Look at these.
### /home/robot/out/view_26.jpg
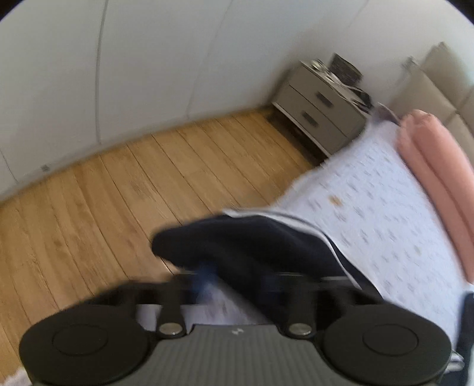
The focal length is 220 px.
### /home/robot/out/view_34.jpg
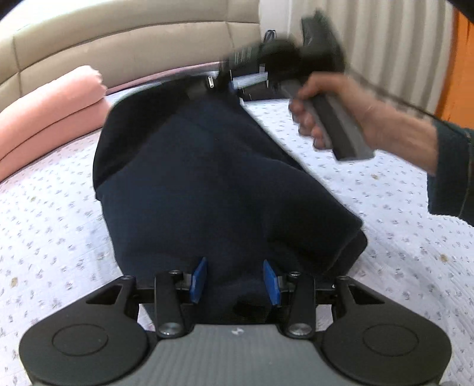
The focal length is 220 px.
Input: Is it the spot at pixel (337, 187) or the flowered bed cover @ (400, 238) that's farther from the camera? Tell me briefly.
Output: The spot at pixel (337, 187).
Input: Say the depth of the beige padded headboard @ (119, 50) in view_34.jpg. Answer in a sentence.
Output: The beige padded headboard @ (119, 50) in view_34.jpg sits about 32.1 inches away.
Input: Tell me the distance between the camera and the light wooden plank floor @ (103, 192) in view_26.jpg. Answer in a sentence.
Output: I'd estimate 26.6 inches.
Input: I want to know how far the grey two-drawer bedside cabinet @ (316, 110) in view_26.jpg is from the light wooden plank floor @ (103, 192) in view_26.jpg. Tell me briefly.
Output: Just about 45.1 inches.
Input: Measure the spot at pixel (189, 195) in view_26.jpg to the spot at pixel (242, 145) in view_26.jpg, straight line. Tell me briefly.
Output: Straight line: 16.9 inches.
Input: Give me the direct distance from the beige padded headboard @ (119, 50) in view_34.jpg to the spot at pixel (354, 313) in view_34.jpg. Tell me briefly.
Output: Looks like 52.0 inches.
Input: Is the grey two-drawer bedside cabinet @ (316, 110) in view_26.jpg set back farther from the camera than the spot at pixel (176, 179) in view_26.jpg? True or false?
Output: True.
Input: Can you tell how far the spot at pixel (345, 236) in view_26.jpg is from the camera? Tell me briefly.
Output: About 10.5 inches.
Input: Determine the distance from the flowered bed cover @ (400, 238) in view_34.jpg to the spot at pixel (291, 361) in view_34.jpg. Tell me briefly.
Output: Roughly 13.1 inches in a straight line.
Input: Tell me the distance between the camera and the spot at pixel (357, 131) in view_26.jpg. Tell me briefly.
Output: Looks like 41.2 inches.
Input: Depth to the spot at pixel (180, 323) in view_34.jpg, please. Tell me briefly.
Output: About 2.4 inches from the camera.
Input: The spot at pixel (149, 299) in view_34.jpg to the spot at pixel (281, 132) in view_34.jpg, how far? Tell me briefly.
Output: roughly 19.7 inches
